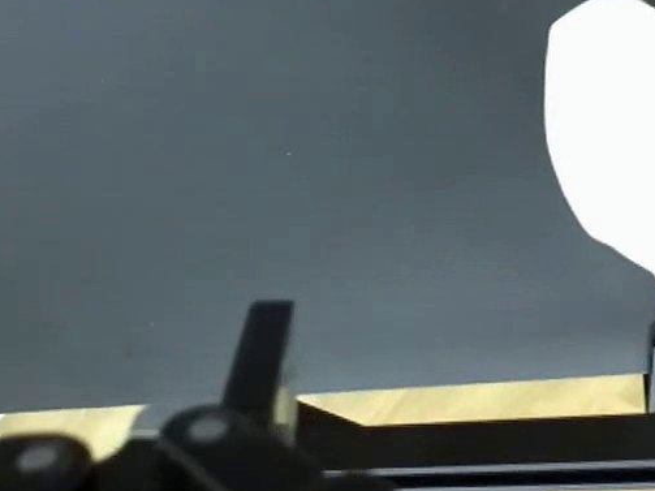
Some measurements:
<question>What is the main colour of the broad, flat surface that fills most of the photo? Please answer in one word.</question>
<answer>Grey</answer>
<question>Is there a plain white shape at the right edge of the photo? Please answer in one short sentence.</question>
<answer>Yes, there is a plain white shape at the right edge.</answer>
<question>whats closer to the camera the point at (254, 288) or the point at (291, 449)</question>
<answer>The closer one is the point at (291, 449).</answer>
<question>Which is more close to camera, the point at (78, 147) or the point at (603, 103)?</question>
<answer>The point at (603, 103), it seems.</answer>
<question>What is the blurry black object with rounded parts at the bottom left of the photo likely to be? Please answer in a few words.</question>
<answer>Part of the robot's gripper</answer>
<question>is the spot near (516, 444) closer than 20 cm to the camera
Yes or no?</question>
<answer>No.</answer>
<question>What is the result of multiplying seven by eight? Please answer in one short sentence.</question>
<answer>Seven multiplied by eight is fifty-six.</answer>
